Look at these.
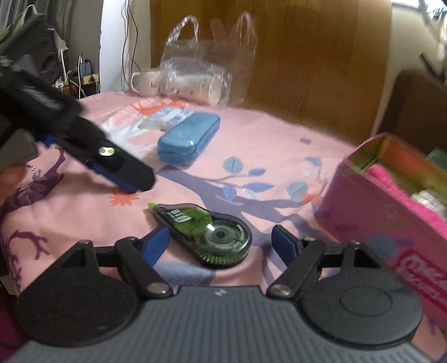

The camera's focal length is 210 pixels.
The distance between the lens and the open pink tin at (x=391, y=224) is 12.1 centimetres.
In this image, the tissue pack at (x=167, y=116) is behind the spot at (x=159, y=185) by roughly 14.5 centimetres.
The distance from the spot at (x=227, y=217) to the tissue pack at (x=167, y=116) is 27.2 centimetres.
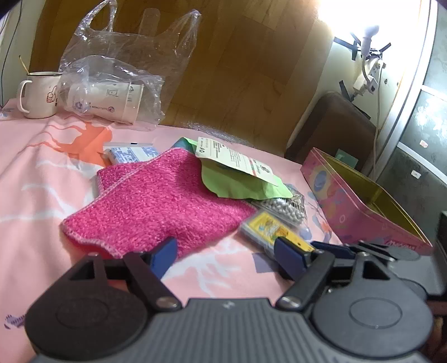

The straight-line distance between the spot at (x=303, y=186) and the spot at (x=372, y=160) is 51.0 centimetres.
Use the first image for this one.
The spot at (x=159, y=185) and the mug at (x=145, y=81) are 46.4 centimetres apart.
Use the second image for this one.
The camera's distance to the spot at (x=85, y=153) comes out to 21.4 centimetres.
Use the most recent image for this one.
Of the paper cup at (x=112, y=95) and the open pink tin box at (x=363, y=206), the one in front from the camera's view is the open pink tin box.
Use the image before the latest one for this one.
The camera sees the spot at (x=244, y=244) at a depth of 13.3 centimetres.
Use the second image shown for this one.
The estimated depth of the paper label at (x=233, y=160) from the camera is 24.6 centimetres.
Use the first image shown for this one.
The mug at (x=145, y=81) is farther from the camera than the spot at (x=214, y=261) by 40.2 centimetres.
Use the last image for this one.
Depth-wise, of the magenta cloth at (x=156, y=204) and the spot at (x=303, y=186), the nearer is the magenta cloth at (x=156, y=204).
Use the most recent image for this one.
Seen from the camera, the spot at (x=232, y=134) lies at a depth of 52.9 centimetres.
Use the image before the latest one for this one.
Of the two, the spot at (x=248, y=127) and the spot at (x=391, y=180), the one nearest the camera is the spot at (x=391, y=180).
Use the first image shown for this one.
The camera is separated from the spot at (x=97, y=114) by 37.7 centimetres.
